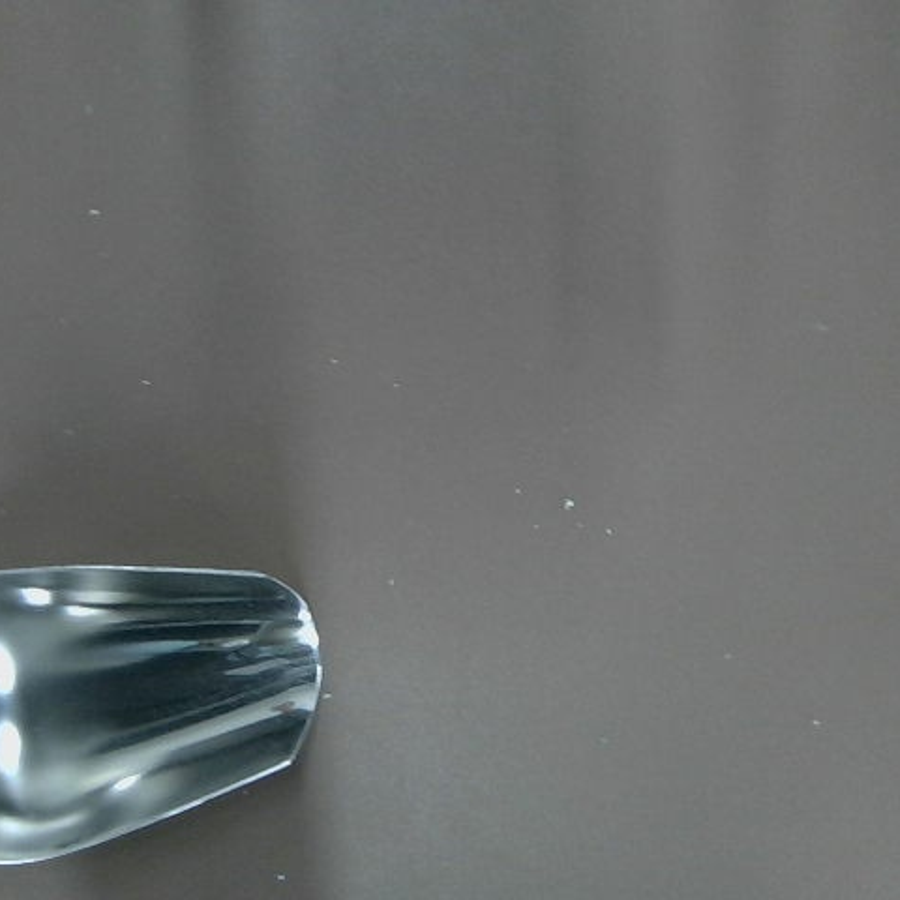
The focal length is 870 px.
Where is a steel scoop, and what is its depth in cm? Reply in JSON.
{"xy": [89, 702], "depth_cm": 30.7}
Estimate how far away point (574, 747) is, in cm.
32.1
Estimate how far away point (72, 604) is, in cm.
30.3
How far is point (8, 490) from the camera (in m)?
0.323
